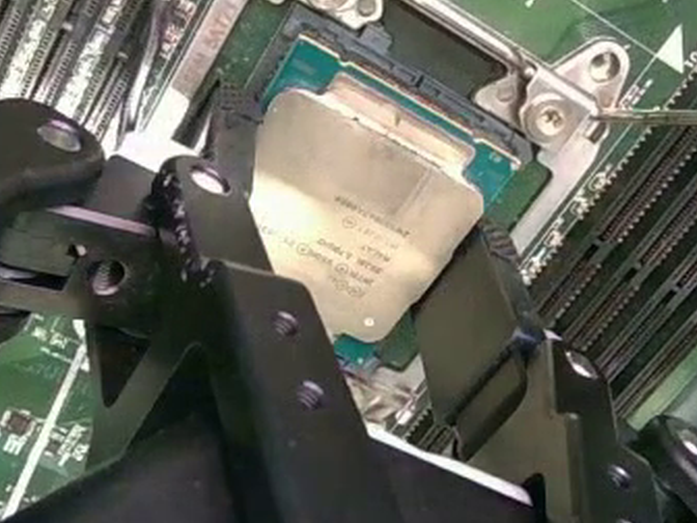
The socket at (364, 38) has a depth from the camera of 0.141 m.
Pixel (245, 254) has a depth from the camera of 0.102 m.
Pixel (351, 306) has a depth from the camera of 0.158 m.
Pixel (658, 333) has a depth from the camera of 0.177 m.
